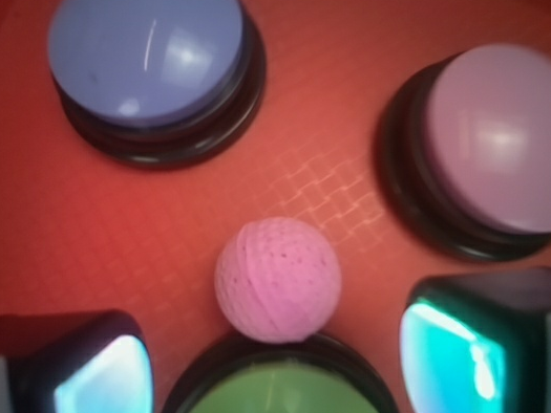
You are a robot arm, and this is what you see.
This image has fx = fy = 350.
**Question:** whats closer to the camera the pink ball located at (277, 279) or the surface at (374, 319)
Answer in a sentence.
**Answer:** Checking the pink ball located at (277, 279) against the surface at (374, 319), the one with less depth is the pink ball located at (277, 279).

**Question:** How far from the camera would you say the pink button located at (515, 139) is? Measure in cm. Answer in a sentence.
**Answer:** The pink button located at (515, 139) sits 11.0 cm from the camera.

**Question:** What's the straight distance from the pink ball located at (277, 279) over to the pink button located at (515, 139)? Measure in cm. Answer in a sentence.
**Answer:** The actual distance between the pink ball located at (277, 279) and the pink button located at (515, 139) is close to 9.1 cm.

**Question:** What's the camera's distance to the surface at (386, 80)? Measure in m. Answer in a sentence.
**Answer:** The z-distance from the camera to the surface at (386, 80) is 0.149 m.

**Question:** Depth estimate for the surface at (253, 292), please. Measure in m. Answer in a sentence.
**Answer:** From the viewpoint of this photo, the surface at (253, 292) is 0.099 m away.

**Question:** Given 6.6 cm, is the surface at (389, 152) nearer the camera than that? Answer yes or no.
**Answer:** No.

